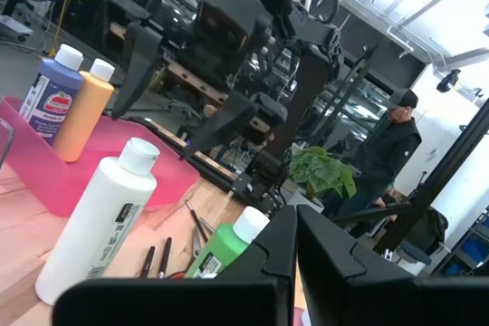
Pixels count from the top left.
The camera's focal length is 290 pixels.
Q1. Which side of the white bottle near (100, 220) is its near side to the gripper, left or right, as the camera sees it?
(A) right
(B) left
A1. A

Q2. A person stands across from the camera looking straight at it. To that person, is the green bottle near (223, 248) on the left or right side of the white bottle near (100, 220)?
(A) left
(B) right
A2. A

